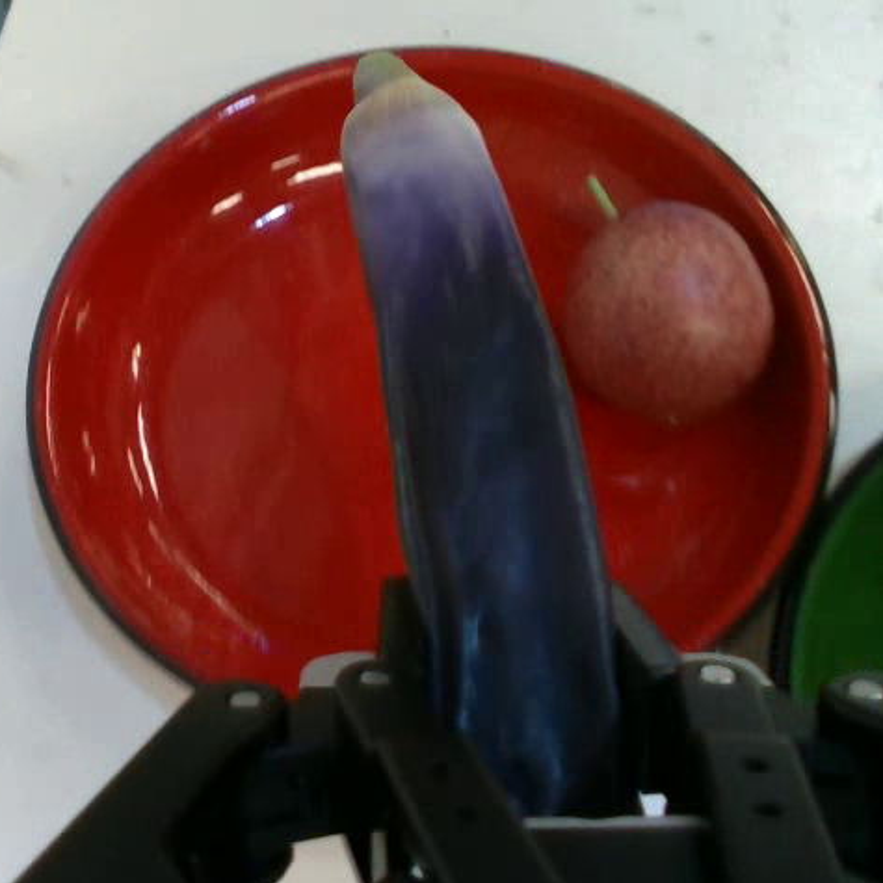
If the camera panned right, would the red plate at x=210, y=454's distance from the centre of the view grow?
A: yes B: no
A
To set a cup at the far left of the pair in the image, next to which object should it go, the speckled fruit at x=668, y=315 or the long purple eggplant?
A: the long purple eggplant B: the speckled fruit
A
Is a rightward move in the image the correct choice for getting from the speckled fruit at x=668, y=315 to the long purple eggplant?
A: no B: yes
A
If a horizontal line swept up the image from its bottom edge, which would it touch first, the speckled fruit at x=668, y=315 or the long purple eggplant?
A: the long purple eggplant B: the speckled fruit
A
